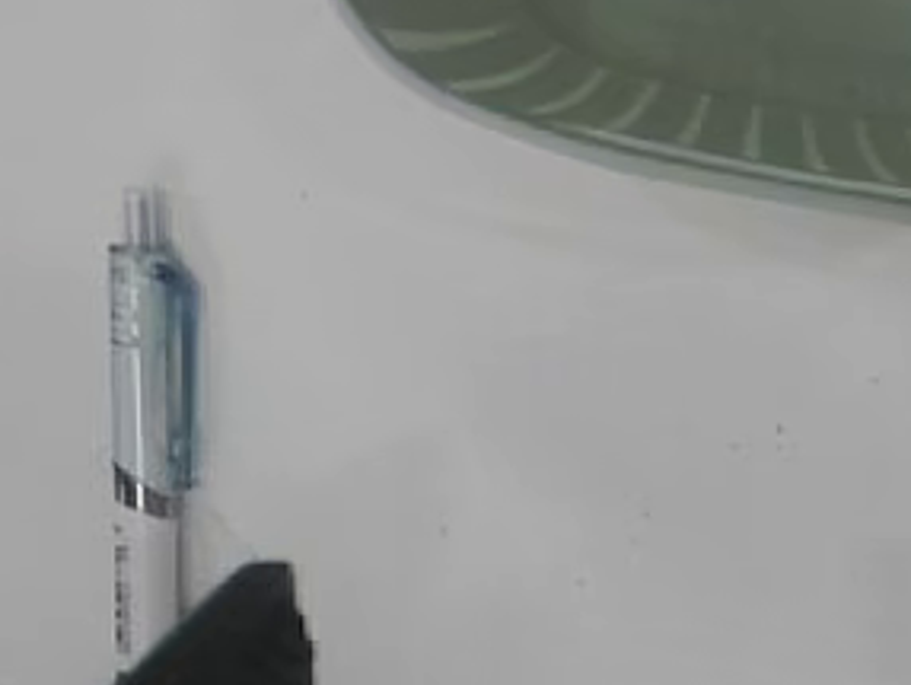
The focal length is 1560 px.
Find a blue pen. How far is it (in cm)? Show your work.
Position in the image: (151, 285)
Opposite edges: (113, 430), (192, 430)
Apparent size = 192 - 113 = 79 px
Real size: about 1.5 cm
Distance = focal length * real size / apparent size = 1560 * 1.5 / 79 = 29.6 cm
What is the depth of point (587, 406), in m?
0.309
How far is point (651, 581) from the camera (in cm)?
31.1
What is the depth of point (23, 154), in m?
0.312
